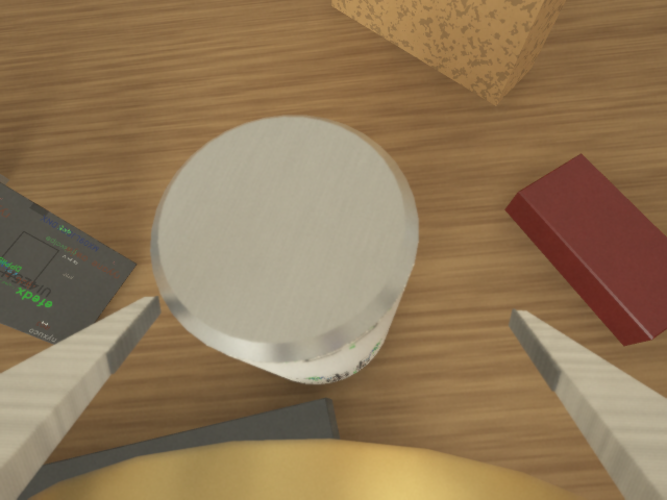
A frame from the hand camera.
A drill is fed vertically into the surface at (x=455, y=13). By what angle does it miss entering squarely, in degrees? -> 90°
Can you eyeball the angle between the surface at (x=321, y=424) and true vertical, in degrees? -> 90°
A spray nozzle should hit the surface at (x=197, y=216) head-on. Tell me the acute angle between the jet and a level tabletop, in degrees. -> 90°
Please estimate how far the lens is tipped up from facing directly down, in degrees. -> 21°
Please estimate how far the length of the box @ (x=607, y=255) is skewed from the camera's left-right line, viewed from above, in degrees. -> 59°
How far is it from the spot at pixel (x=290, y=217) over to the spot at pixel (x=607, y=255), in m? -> 0.162 m
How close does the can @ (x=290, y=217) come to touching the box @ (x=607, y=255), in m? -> 0.079 m
